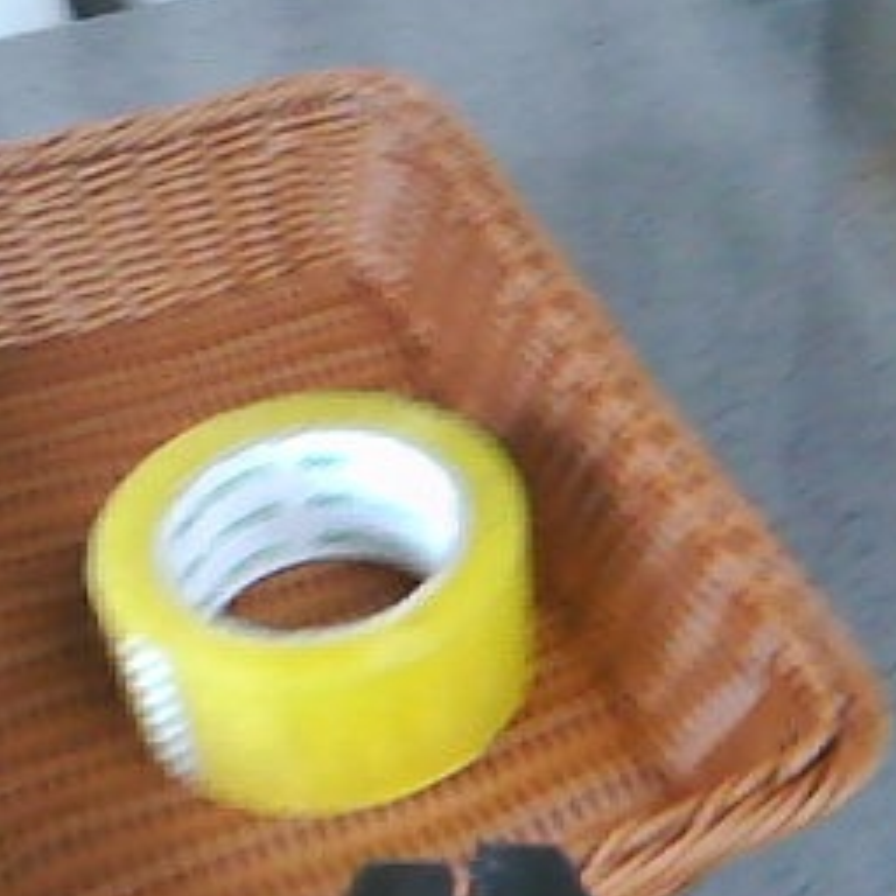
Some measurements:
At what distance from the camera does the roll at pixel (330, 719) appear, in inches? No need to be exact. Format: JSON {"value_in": 16}
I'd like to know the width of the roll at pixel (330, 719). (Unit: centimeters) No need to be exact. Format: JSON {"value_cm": 11}
